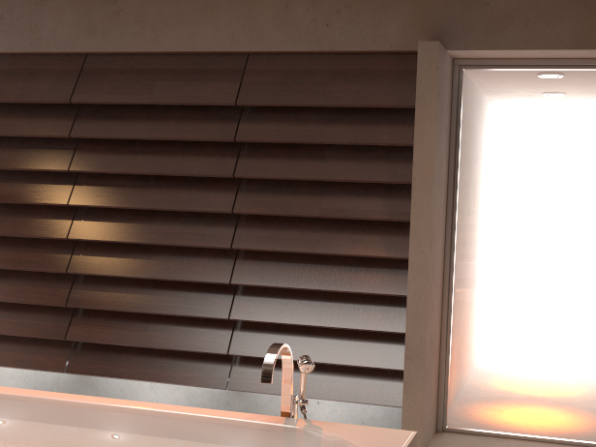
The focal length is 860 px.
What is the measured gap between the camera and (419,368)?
4.09m

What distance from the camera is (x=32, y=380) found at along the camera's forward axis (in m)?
5.17

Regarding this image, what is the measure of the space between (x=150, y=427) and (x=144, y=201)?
6.57ft

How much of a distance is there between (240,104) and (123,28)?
2.77 feet

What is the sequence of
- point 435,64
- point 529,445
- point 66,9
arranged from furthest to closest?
1. point 66,9
2. point 529,445
3. point 435,64

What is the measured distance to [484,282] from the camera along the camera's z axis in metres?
4.52

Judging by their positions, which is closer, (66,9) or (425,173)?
(425,173)

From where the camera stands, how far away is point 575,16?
4.08 meters

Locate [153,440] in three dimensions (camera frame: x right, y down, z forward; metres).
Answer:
(-0.48, 0.72, 2.87)

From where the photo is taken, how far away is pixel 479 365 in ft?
14.9

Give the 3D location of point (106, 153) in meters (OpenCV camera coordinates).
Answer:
(-1.06, -0.39, 4.85)

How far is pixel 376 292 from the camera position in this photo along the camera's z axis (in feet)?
14.2

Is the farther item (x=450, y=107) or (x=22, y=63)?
(x=22, y=63)

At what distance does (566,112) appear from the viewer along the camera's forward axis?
4.37 meters

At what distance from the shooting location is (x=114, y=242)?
4796 mm

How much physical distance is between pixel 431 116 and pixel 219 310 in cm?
154

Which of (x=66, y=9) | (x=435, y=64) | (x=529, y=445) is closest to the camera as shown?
(x=435, y=64)

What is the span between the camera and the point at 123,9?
4.82m

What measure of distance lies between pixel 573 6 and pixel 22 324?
11.3 ft

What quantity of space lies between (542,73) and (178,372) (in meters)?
2.51

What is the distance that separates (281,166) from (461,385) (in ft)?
4.99

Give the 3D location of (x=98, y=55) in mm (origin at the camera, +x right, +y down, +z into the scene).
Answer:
(-1128, -950, 4966)

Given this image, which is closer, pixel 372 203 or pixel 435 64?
pixel 435 64
